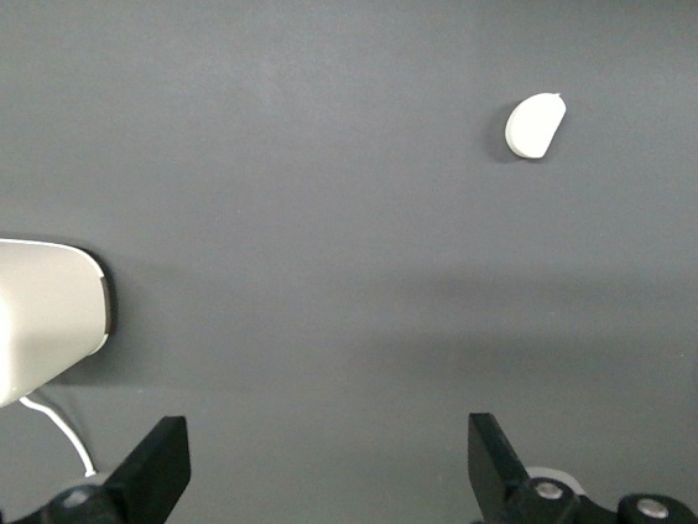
Where along the depth axis is the white appliance @ (24, 321), counting from the camera? A rough figure will do. -> 44 centimeters
What distance separates the white appliance @ (24, 321) from point (384, 205)? A rough figure will do. -> 36 centimeters
Need depth of point (327, 191) from the camera. A rough figure will do. -> 52 centimeters
From where this photo was taken, how far away is point (477, 79)? A rough figure will do. -> 49 centimeters
